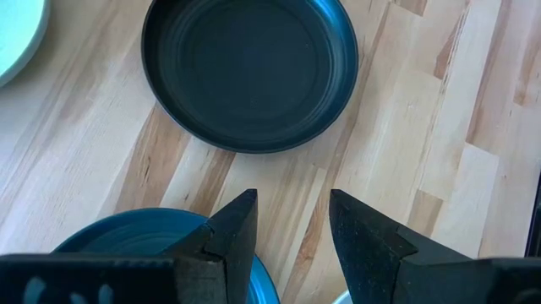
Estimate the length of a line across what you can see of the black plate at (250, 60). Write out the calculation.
Physical size: about 18.9 cm
Opposite edges: (147, 76), (356, 76)
Apparent size = 356 - 147 = 209 px
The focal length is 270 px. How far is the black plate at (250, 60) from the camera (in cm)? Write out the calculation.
Depth = focal length * physical size / apparent size = 270 * 18.9 / 209 = 24.4 cm
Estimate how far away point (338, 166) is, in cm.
27.1
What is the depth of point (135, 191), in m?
0.241
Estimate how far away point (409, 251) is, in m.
0.061
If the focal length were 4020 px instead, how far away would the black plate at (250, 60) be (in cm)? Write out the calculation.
Depth = focal length * physical size / apparent size = 4020 * 18.9 / 209 = 363.5 cm
